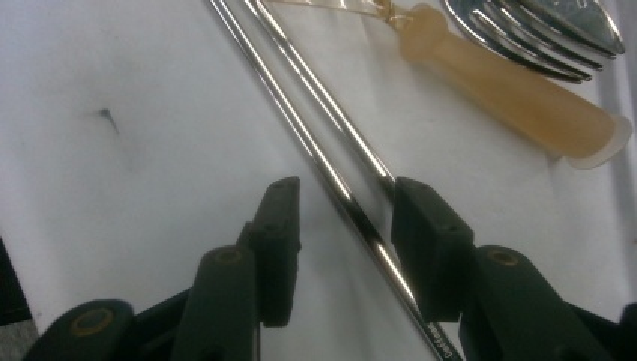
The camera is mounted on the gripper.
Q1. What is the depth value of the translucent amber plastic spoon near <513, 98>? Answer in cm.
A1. 10.3 cm

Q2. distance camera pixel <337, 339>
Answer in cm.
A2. 12.2 cm

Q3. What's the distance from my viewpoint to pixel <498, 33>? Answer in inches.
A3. 4.4 in

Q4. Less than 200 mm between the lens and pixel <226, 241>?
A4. Yes

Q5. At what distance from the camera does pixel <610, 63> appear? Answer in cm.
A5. 12.0 cm

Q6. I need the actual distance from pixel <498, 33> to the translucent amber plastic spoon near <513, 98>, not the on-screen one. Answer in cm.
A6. 2.6 cm

